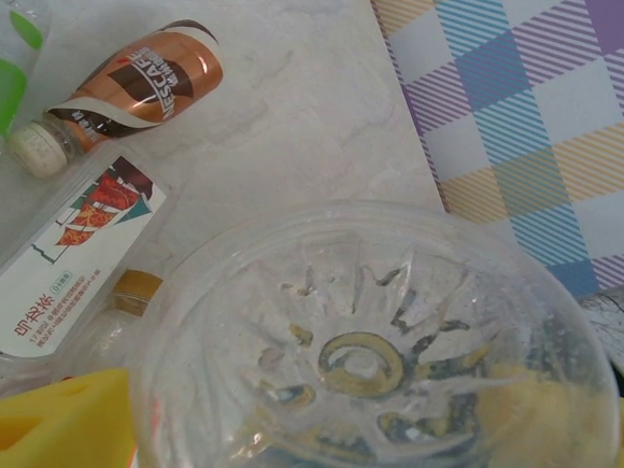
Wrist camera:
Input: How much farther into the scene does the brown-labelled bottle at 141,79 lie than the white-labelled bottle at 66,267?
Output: ~68 mm.
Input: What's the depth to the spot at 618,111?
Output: ~550 mm.
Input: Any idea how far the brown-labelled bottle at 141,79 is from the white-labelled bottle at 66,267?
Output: ~141 mm.
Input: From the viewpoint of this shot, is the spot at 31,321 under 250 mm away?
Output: Yes.
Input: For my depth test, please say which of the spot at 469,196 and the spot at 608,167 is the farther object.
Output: The spot at 469,196.
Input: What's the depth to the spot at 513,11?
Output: ~591 mm.
